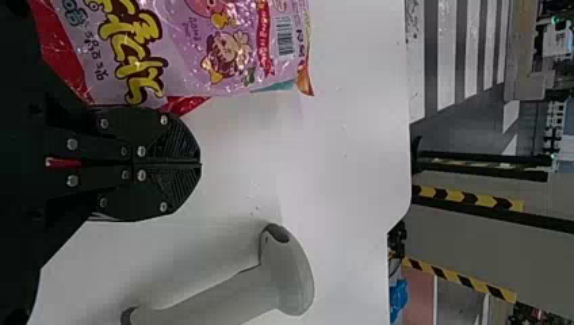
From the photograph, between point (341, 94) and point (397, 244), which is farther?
point (397, 244)

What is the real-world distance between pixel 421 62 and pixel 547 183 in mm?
1281

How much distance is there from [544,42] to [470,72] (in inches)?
198.31

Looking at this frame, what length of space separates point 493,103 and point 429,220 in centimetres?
351.2

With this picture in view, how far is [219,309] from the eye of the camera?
8.50 inches

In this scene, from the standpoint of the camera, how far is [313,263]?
1.249 feet

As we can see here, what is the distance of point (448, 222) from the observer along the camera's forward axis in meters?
2.163

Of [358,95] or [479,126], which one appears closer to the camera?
[358,95]

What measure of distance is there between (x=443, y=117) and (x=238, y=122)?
3.154m

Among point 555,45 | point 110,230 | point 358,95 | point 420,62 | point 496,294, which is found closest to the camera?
point 110,230

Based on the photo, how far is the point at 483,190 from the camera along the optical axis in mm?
2074

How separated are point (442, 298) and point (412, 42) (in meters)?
3.141

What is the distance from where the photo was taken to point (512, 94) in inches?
207.24

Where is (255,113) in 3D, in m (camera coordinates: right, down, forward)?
(-0.036, -0.047, 0.290)

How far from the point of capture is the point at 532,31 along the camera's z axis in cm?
590.0

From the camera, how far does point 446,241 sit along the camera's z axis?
2.198 m

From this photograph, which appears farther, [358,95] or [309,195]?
[358,95]

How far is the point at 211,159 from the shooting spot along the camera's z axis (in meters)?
0.260

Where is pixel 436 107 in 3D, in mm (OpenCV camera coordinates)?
(1393, -515, 2813)

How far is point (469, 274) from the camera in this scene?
2120 millimetres

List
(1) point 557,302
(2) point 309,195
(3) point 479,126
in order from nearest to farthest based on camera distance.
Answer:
(2) point 309,195
(1) point 557,302
(3) point 479,126

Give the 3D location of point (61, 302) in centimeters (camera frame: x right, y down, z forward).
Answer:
(-15.0, 9.2, 19.0)

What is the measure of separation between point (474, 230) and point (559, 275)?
0.485 meters
